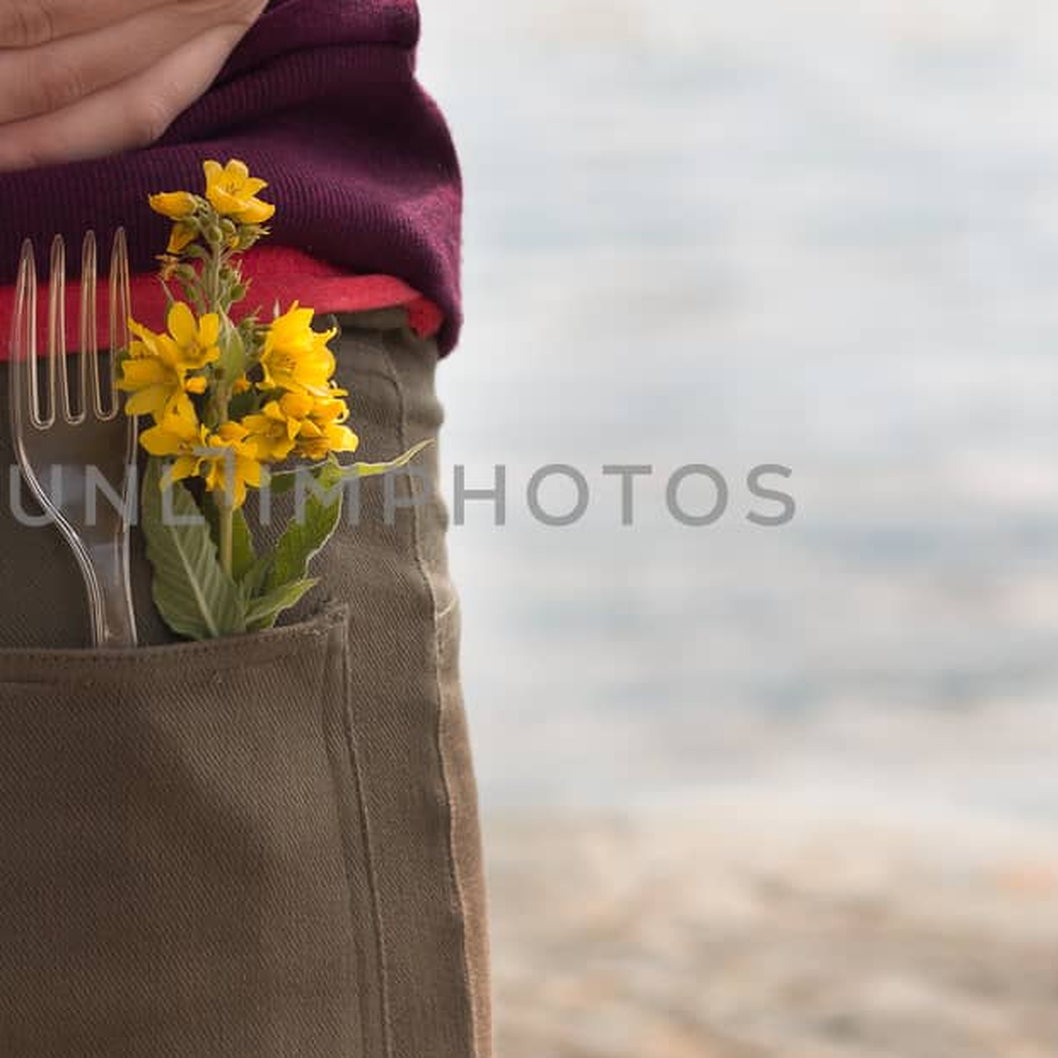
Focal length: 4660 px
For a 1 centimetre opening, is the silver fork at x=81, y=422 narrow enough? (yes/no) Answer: No.
